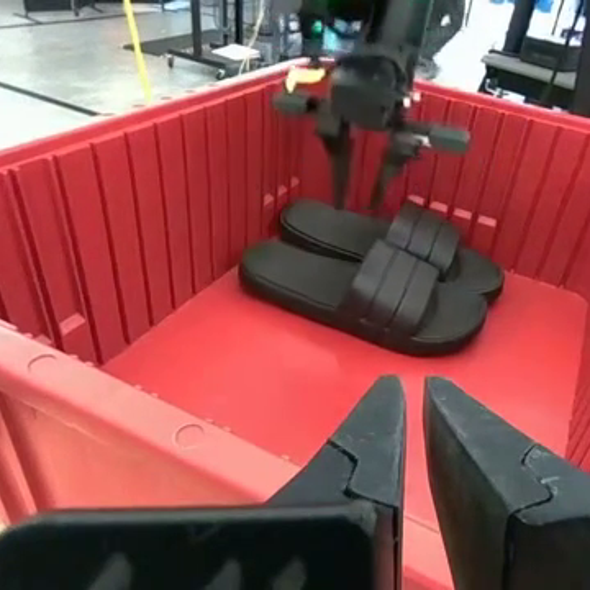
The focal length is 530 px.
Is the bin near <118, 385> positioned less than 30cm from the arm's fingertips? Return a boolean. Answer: true
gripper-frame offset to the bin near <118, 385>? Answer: left: 10.1cm, down: 4.0cm, forward: 7.5cm
